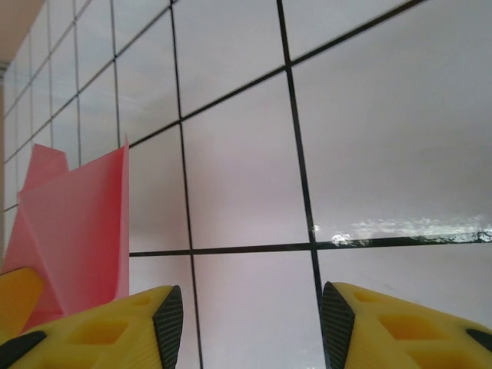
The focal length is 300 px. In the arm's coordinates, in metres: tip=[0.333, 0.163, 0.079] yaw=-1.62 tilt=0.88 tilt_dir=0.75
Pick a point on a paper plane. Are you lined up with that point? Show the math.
Paper plane: at (77, 223)
Going straight down, the gripper lands at: (348, 269)
Error right in the image ≈ -0.124 m
Error up in the image ≈ 0.024 m
Image right, in the arm's axes = (cos(yaw), sin(yaw)) = (cos(-1.62), sin(-1.62)) = (-0.049, -0.999)
Image up, in the arm's axes = (-sin(yaw), cos(yaw)) = (0.999, -0.049)
Move = error right × image right + error up × image up = -0.124 × (-0.049, -0.999) + 0.024 × (0.999, -0.049) = (0.030, 0.123) m
Target = tip + move = (0.333, 0.163) + (0.030, 0.123) = (0.363, 0.286) m
Length of the move = √(0.030² + 0.123²) = 0.127 m
Lined up (within 0.02 m)? 0.127 ≥ 0.02, so no
